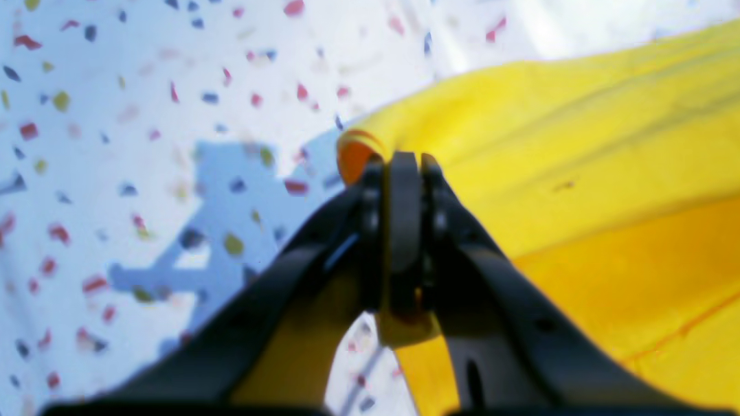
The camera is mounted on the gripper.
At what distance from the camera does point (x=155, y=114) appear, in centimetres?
roughly 23.1 centimetres
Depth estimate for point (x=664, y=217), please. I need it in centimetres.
roughly 19.3 centimetres
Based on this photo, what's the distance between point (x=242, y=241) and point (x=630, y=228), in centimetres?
roughly 21.8 centimetres
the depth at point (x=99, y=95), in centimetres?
roughly 23.3 centimetres
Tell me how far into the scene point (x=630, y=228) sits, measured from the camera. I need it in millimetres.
roughly 194 millimetres
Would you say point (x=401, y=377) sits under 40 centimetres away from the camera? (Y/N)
Y
